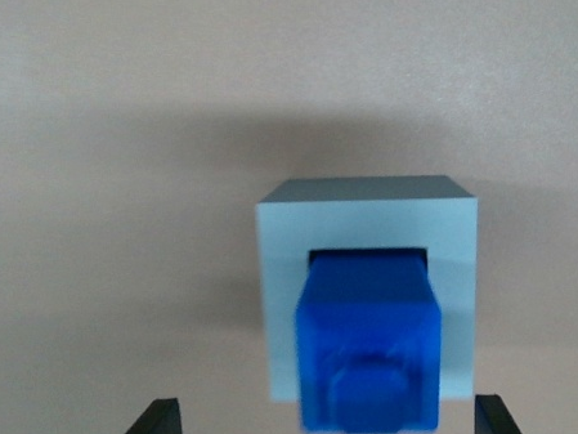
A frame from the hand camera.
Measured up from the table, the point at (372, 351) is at 140mm.
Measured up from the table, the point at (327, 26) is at 0mm.
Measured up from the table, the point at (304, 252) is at 77mm.
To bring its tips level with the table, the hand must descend 139mm.
